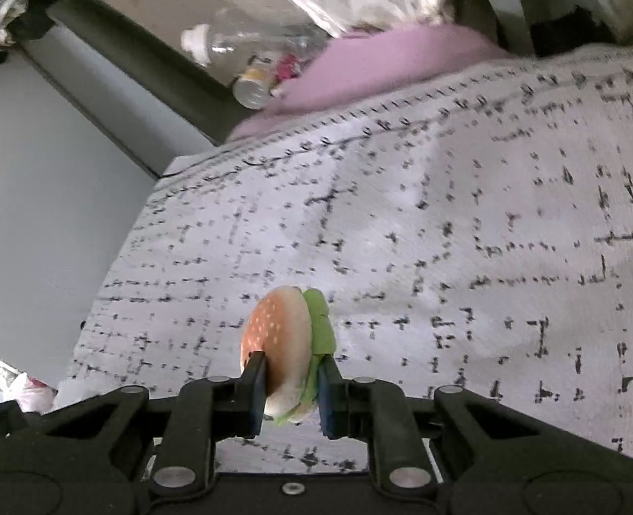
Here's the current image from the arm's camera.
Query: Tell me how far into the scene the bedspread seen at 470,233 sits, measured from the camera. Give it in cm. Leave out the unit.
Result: 22.5
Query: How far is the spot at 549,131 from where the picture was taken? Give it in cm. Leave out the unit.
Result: 22.3
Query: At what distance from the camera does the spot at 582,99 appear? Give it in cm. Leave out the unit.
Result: 21.5
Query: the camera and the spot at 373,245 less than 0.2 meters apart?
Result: No
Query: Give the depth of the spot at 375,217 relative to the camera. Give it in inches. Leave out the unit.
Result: 11.1
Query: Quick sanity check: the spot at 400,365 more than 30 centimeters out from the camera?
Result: No
